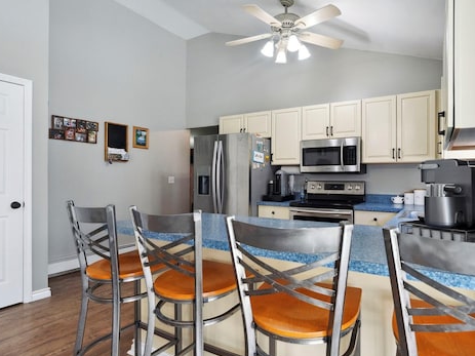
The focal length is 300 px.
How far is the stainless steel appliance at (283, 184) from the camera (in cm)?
428.5
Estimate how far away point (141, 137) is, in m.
4.656
